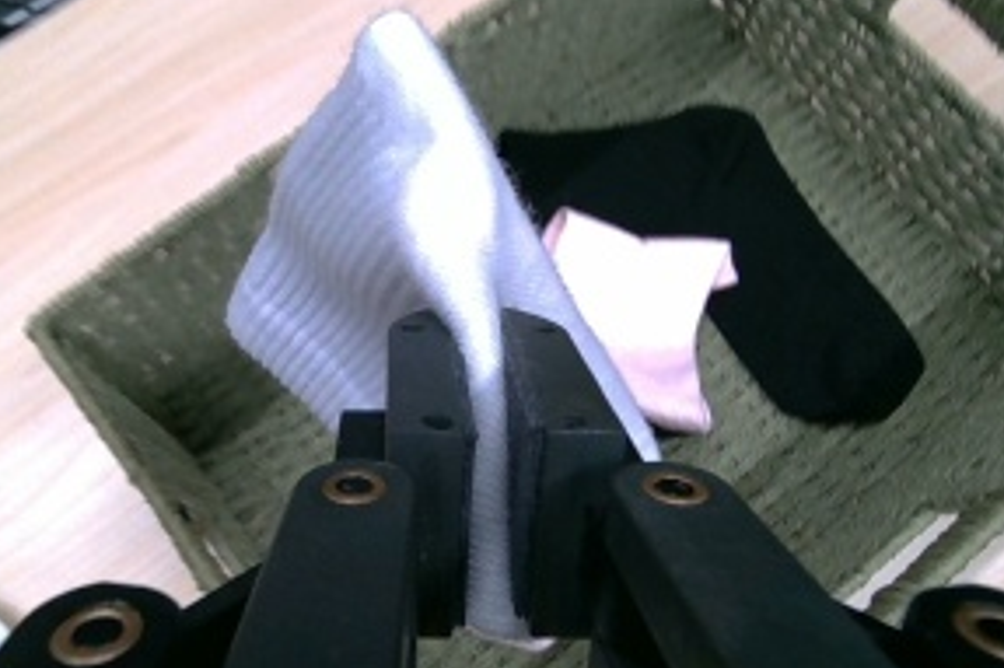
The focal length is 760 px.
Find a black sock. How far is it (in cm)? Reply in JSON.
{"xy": [680, 173], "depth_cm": 39.1}
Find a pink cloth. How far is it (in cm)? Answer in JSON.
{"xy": [638, 281], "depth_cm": 36.8}
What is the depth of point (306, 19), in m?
0.432
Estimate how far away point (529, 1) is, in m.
0.308
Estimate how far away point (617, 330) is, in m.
0.362
